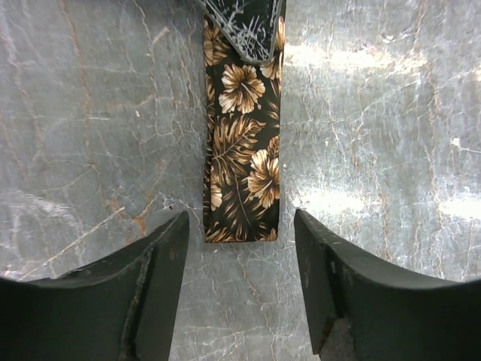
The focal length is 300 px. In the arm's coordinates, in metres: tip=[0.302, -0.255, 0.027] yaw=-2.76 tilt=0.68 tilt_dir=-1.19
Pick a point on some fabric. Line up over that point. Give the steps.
Fabric: at (241, 176)
Where the gripper would land: (241, 216)
Error right in the picture: about 0.001 m
Error up in the picture: about 0.020 m
Picture right, in the arm's axes = (cos(yaw), sin(yaw)) = (cos(-2.76), sin(-2.76)) = (-0.928, -0.372)
Picture up, in the arm's axes = (-sin(yaw), cos(yaw)) = (0.372, -0.928)
Move = error right * picture right + error up * picture up = 0.001 * (-0.928, -0.372) + 0.020 * (0.372, -0.928) = (0.007, -0.019) m
New position = tip + move = (0.302, -0.255) + (0.007, -0.019) = (0.309, -0.274) m
Distance to move = sqrt(0.007^2 + (-0.019)^2) = 0.02025 m
Lined up to begin with (within 0.02 m)? 0.02025 >= 0.02, so no
